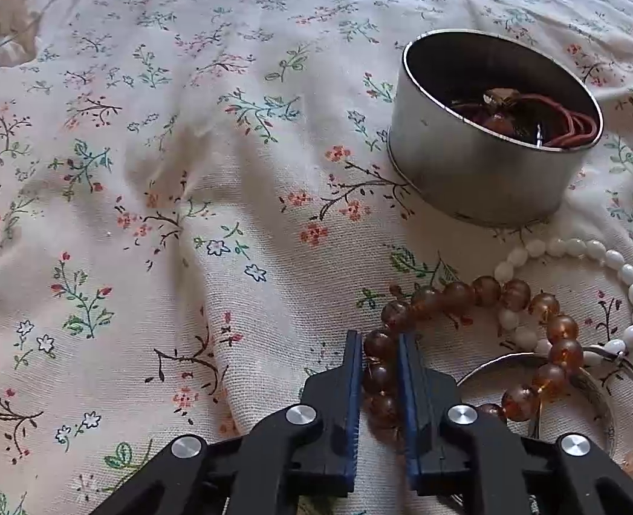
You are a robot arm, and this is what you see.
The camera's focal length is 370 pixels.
When the point at (94, 316) and the point at (522, 463) are compared by distance to the camera, the closer is the point at (522, 463).
The distance of the point at (327, 29) from the point at (94, 316) is about 238 mm.
The point at (279, 53) sits 224 mm from the camera.
Between the point at (303, 51) and the point at (460, 284), the one that lies farther from the camera is the point at (303, 51).
The distance from the camera to the point at (534, 396) comes out to 97 mm.
Straight-line distance, the point at (303, 51) to the point at (522, 463): 244 mm.
